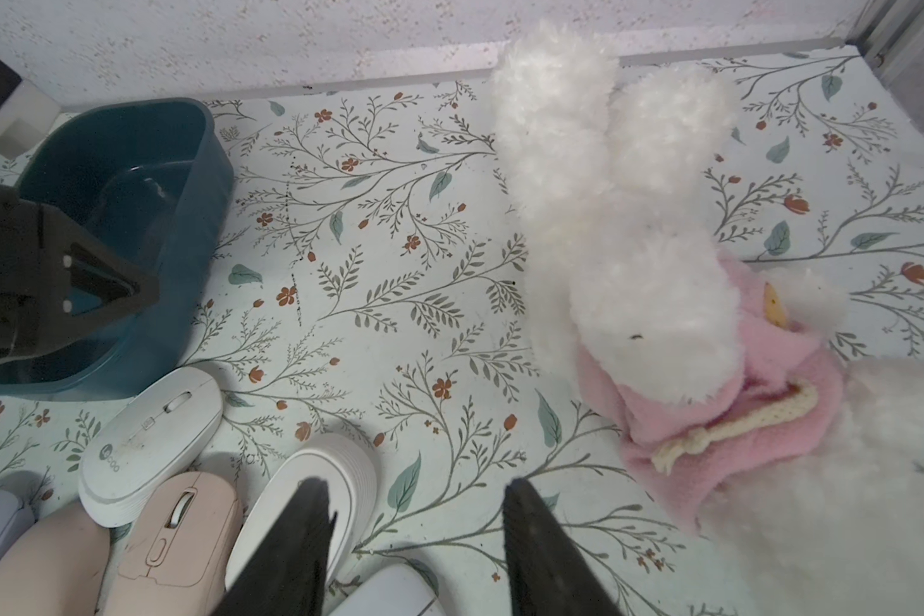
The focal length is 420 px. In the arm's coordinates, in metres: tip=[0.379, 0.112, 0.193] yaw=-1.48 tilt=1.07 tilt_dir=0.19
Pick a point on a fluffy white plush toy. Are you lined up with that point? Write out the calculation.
Fluffy white plush toy: at (648, 286)
Going straight down, the gripper lands at: (468, 547)
Offset right in the picture ≈ 0.070 m
Offset up in the picture ≈ 0.059 m
Picture right, in the arm's axes = (cos(yaw), sin(yaw)) = (cos(-1.48), sin(-1.48)) = (0.091, -0.996)
Picture up, in the arm's axes = (-sin(yaw), cos(yaw)) = (0.996, 0.091)
Move = offset right × picture right + offset up × picture up = 0.070 × (0.091, -0.996) + 0.059 × (0.996, 0.091) = (0.065, -0.064) m
Goal = tip + move = (0.379, 0.112) + (0.065, -0.064) = (0.444, 0.048) m
Length of the move = √(0.065² + (-0.064)²) = 0.091 m
Lined up (within 0.02 m)? 0.091 ≥ 0.02, so no
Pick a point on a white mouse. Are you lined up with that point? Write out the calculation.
White mouse: at (346, 477)
Going straight down, the gripper lands at: (468, 547)
Offset right in the picture ≈ -0.066 m
Offset up in the picture ≈ 0.031 m
Picture right, in the arm's axes = (cos(yaw), sin(yaw)) = (cos(-1.48), sin(-1.48)) = (0.091, -0.996)
Picture up, in the arm's axes = (-sin(yaw), cos(yaw)) = (0.996, 0.091)
Move = offset right × picture right + offset up × picture up = -0.066 × (0.091, -0.996) + 0.031 × (0.996, 0.091) = (0.025, 0.069) m
Goal = tip + move = (0.379, 0.112) + (0.025, 0.069) = (0.404, 0.181) m
Length of the move = √(0.025² + 0.069²) = 0.073 m
Lined up (within 0.02 m)? 0.073 ≥ 0.02, so no
